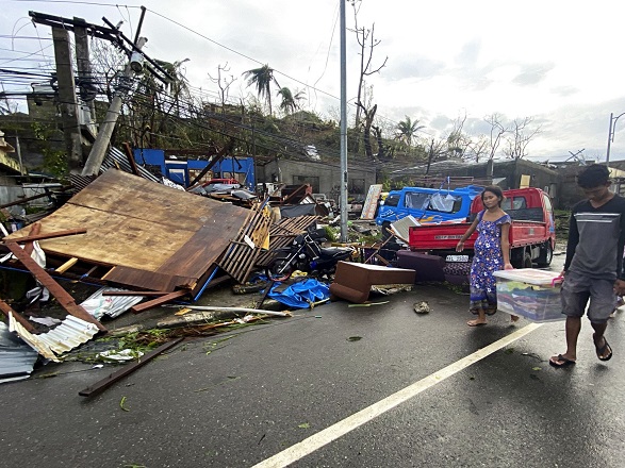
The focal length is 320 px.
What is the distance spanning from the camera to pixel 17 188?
12718mm

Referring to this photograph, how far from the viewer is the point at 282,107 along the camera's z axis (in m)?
30.8

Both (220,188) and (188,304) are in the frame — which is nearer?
(188,304)

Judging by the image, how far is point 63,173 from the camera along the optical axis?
42.9 ft

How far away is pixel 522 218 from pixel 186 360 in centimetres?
847

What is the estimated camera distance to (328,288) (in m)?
5.68

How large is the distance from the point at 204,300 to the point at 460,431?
4.13 meters

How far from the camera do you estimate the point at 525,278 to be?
318 cm

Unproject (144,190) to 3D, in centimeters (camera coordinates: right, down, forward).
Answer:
(-392, -100, 760)

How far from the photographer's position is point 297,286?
18.2 ft

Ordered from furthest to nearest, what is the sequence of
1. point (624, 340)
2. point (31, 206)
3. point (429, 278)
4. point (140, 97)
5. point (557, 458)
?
point (140, 97)
point (31, 206)
point (429, 278)
point (624, 340)
point (557, 458)

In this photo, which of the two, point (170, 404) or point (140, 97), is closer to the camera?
point (170, 404)

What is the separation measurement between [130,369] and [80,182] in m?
7.04

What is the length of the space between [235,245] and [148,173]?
5778mm

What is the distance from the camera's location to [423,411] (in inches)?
91.8

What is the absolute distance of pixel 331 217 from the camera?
14942 mm

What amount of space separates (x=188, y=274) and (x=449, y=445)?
4200mm

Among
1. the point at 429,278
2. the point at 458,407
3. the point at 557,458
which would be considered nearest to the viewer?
the point at 557,458

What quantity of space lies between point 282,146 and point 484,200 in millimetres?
21446

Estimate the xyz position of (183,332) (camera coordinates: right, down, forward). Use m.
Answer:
(-1.57, 1.20, 3.97)

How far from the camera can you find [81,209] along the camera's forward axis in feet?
21.3

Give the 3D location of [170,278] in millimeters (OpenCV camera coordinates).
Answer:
(-2170, 677, 4994)

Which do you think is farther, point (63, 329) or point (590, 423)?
point (63, 329)
